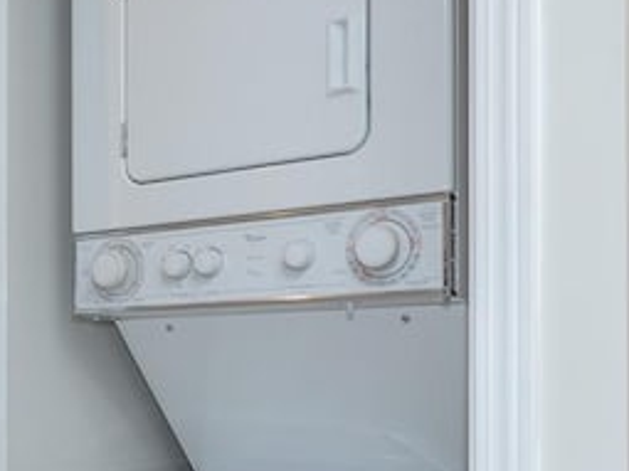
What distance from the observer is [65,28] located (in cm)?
157

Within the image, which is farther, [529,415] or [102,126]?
[102,126]

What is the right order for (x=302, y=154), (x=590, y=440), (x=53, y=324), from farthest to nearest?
(x=53, y=324) > (x=302, y=154) > (x=590, y=440)

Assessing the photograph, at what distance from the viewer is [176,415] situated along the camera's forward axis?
61.5 inches

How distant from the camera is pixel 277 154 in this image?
4.06 ft

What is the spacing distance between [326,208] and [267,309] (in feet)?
0.63

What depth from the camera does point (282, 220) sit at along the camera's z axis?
1232 mm

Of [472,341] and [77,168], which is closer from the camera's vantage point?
[472,341]

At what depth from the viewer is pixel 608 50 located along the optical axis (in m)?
0.93

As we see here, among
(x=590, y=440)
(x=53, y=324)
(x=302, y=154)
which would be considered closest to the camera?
(x=590, y=440)

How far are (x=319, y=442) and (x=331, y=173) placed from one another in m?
0.50

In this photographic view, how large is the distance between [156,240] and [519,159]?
0.63 m

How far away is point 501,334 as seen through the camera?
91cm

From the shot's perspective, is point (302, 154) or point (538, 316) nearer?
point (538, 316)

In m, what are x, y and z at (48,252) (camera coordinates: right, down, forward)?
(-0.46, 0.03, 1.47)

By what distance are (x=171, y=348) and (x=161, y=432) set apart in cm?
29

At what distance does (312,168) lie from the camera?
3.96ft

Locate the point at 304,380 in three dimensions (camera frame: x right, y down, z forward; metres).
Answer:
(-0.02, 0.24, 1.39)

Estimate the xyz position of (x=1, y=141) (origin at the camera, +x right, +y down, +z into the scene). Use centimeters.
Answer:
(-50, -15, 140)

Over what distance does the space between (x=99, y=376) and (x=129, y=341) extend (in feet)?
0.34

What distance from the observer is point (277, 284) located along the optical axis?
4.03 feet

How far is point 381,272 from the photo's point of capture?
44.9 inches

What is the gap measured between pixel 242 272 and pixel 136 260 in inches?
8.0
